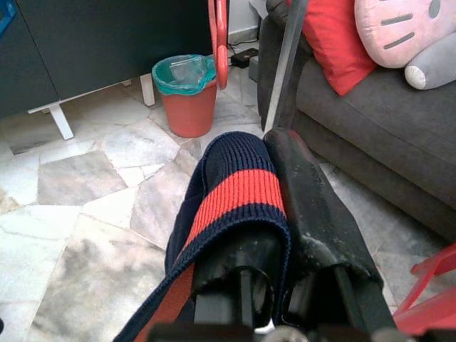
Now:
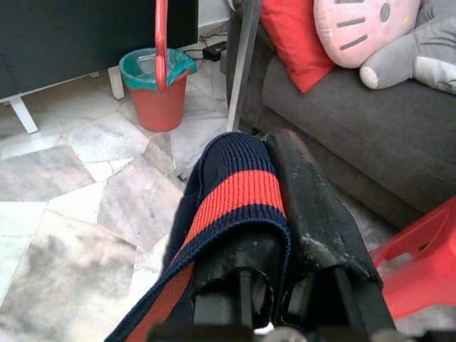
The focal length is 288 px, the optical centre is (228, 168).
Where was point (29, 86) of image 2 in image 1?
[68, 94]
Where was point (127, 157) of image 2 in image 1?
[158, 162]
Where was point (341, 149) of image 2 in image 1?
[383, 155]
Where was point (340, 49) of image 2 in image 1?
[384, 48]
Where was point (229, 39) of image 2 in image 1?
[262, 44]
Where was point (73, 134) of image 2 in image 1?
[107, 140]
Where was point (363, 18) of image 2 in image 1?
[410, 15]
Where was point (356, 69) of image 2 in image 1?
[401, 69]
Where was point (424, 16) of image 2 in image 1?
out of view
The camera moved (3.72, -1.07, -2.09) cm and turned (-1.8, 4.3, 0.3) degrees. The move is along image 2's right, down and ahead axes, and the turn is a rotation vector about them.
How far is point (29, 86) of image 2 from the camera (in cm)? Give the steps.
In image 1: (68, 94)
Lens distortion: small
Corrected for the turn = (68, 94) rotated by (1.8, -4.3, -0.3) degrees = (36, 81)
Disparity in x = 36 − 29 = 7 px, too small to triangulate
Depth ≈ 96.7 cm
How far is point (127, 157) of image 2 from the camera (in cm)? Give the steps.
In image 1: (158, 162)
Lens distortion: small
Corrected for the turn = (158, 162) rotated by (1.8, -4.3, -0.3) degrees = (134, 153)
Disparity in x = 134 − 127 = 7 px, too small to triangulate
Depth ≈ 109.2 cm
